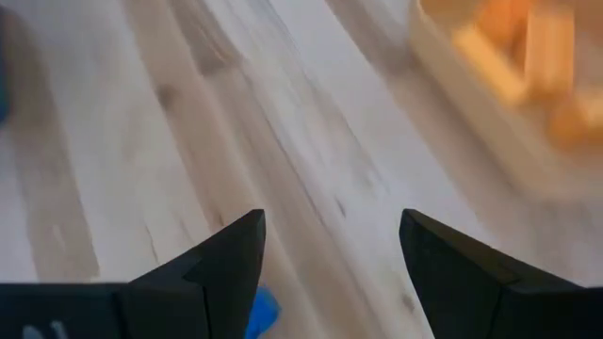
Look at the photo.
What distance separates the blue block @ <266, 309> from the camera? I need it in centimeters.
Approximately 18.1 cm
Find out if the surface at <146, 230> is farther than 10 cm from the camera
Yep
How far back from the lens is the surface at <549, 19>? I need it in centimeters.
Approximately 21.8 cm
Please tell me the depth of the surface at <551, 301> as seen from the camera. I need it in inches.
Approximately 1.9 in
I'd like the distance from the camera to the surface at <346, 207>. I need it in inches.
Approximately 8.9 in
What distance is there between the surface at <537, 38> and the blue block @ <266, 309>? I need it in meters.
Approximately 0.261 m
